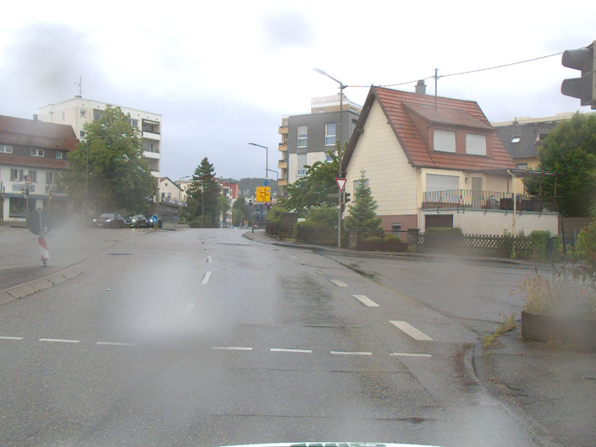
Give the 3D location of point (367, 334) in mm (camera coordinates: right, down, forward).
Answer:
(964, 1451, 8272)

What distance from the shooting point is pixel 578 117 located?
40435mm

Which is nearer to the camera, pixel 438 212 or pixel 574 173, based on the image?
pixel 438 212

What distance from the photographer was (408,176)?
33349 millimetres

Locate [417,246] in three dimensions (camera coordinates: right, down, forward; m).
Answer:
(5.73, 1.05, 28.70)

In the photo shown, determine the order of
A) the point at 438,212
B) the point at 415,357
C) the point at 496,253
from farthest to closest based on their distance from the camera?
the point at 438,212
the point at 496,253
the point at 415,357

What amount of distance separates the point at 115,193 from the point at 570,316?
7151 centimetres

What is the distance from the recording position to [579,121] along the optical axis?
133ft

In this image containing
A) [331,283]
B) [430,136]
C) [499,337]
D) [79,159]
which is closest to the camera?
[499,337]

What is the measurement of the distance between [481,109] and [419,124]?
731 centimetres

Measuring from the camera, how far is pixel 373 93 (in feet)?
117

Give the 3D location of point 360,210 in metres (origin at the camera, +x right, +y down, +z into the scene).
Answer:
(3.33, -0.67, 32.18)

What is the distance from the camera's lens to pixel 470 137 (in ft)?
116

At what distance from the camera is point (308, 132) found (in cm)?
6405

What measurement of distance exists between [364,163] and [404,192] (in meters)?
4.44

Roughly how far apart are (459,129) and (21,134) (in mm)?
61582

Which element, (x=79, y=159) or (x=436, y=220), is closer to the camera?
(x=436, y=220)

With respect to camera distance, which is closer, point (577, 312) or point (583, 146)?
point (577, 312)

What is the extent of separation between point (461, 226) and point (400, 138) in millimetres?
6350

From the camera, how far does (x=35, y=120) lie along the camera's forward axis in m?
79.9

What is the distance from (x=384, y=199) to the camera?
35324 mm

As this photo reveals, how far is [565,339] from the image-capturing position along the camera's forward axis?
6.88m

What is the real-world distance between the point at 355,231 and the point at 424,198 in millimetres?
4531
